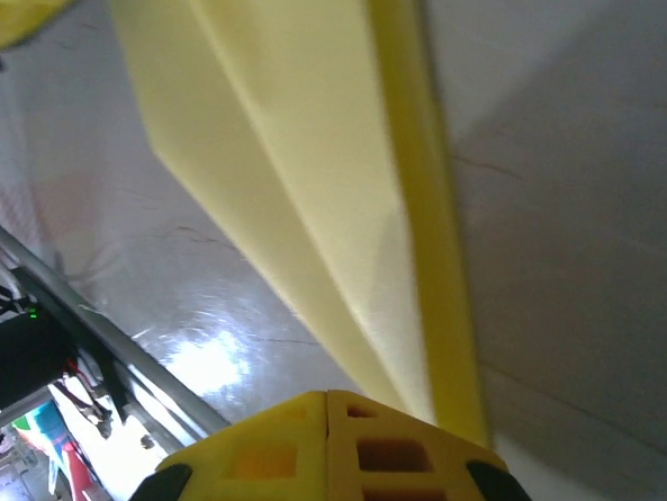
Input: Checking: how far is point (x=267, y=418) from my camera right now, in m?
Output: 0.078m
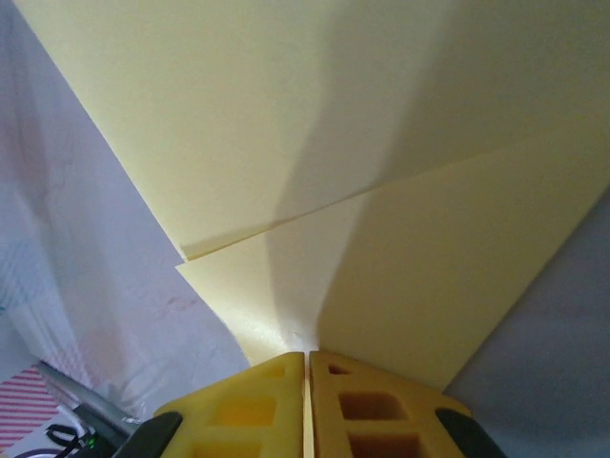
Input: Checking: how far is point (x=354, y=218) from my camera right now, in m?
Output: 0.068m
